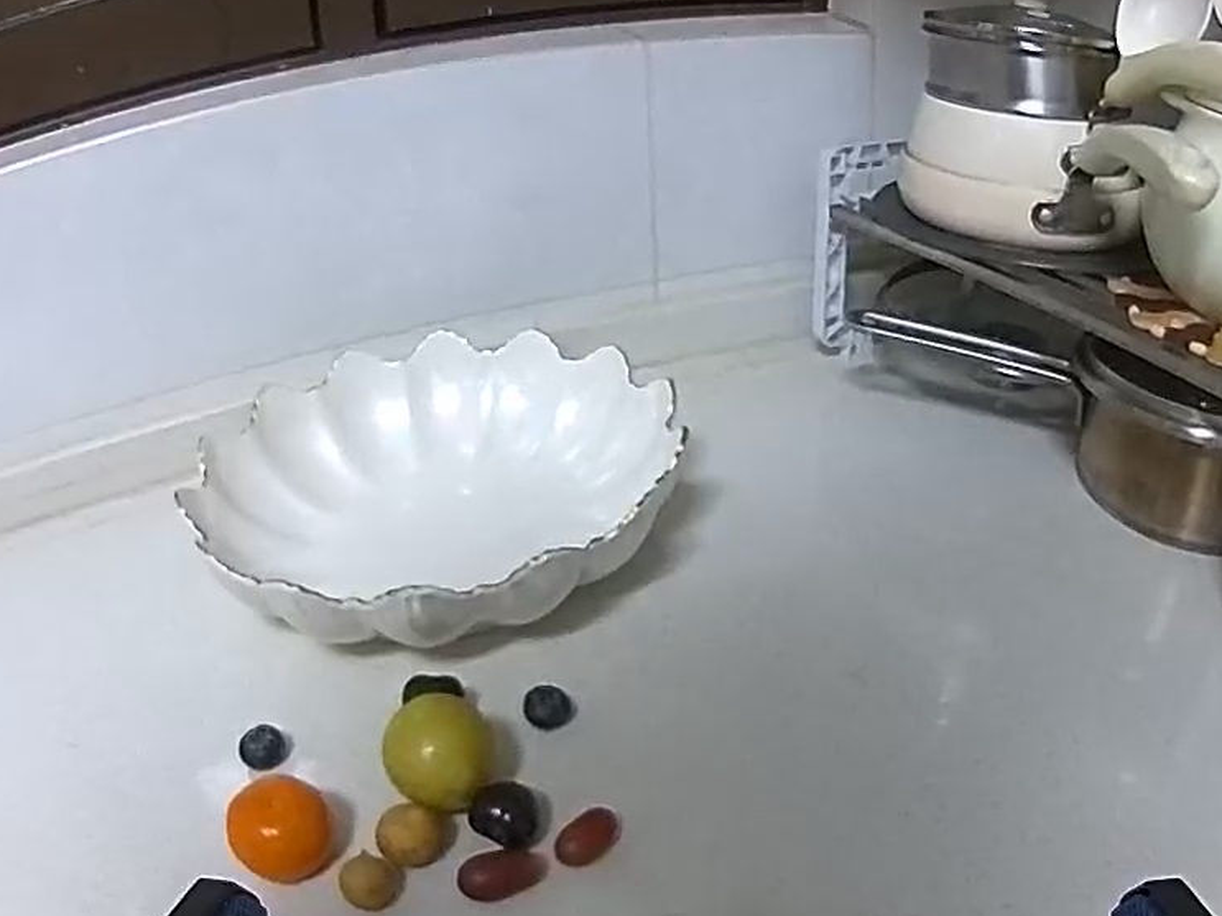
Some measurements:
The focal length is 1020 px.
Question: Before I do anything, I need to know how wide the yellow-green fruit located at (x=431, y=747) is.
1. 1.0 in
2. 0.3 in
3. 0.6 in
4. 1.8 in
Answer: 4. 1.8 in

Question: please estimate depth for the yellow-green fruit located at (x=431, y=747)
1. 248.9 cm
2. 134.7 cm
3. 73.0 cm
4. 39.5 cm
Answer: 4. 39.5 cm

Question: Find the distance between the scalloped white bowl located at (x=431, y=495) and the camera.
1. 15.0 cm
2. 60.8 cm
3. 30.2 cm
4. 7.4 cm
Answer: 2. 60.8 cm

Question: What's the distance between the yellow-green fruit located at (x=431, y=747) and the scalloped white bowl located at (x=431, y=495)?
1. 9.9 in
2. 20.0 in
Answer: 1. 9.9 in

